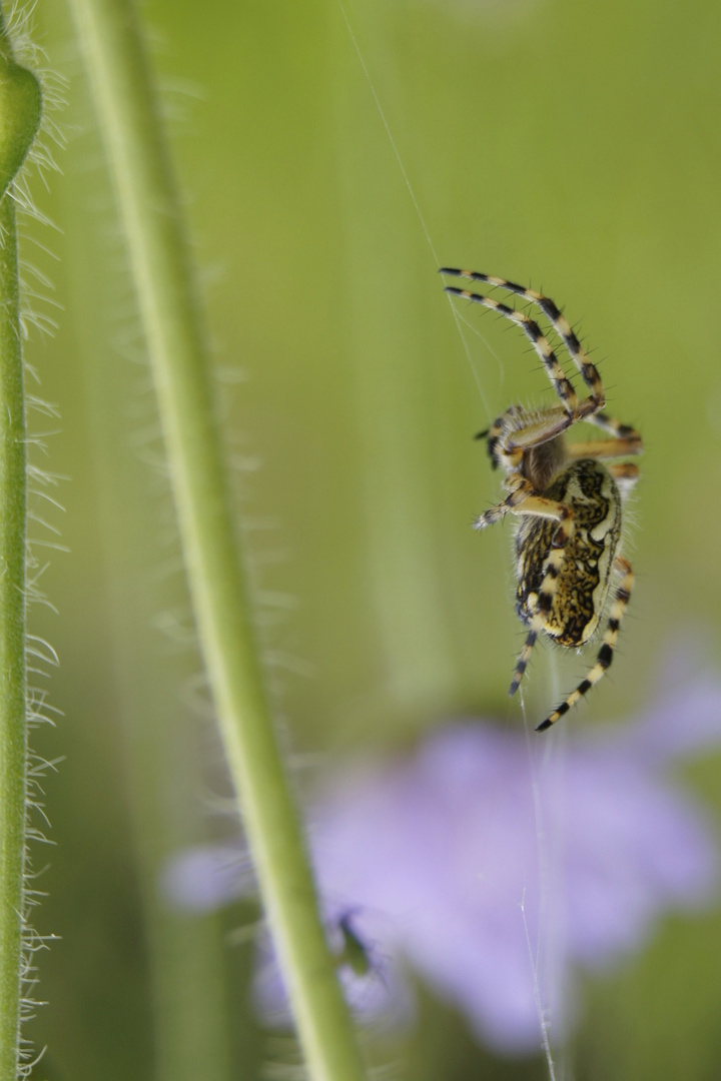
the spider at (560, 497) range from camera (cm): 9
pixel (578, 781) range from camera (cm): 11
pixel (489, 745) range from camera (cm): 11
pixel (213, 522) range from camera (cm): 7
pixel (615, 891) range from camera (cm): 11
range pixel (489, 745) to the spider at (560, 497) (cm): 2
